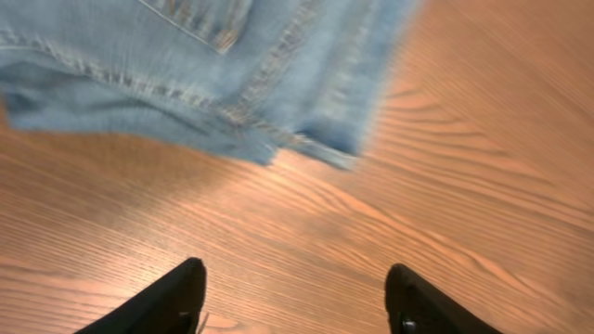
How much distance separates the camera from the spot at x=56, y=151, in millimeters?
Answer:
228
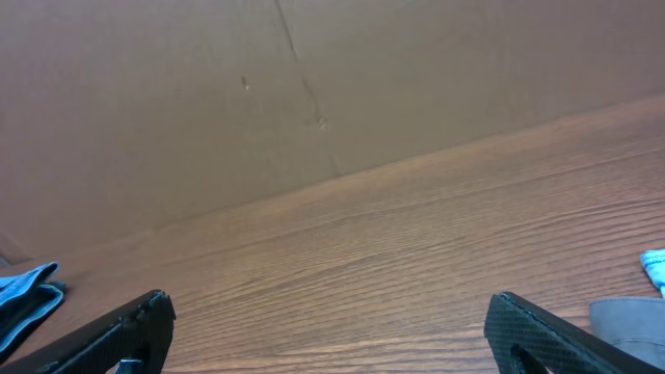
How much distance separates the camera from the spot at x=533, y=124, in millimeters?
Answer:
570
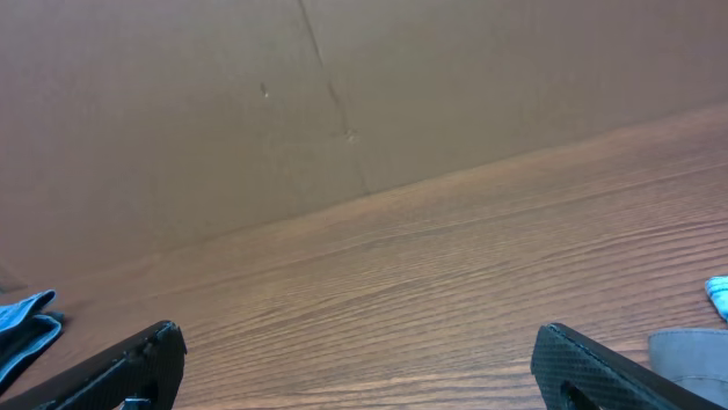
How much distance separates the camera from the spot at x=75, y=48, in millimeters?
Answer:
564
